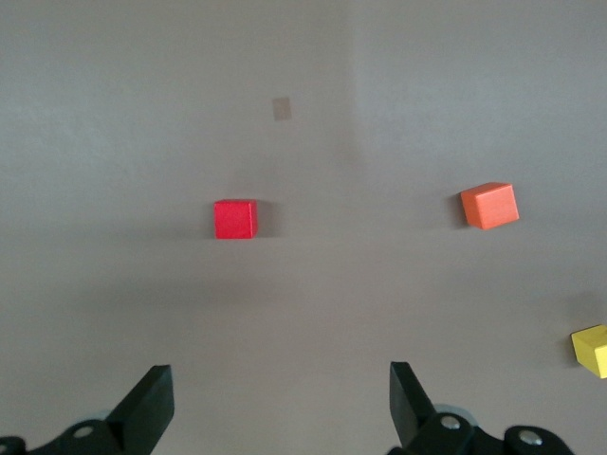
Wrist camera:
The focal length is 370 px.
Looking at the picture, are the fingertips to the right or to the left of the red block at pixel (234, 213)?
Right.
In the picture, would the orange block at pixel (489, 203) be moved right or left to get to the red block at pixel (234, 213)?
Left.
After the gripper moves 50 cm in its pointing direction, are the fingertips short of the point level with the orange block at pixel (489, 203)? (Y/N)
N.
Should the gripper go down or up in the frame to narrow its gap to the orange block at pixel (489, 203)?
Up.
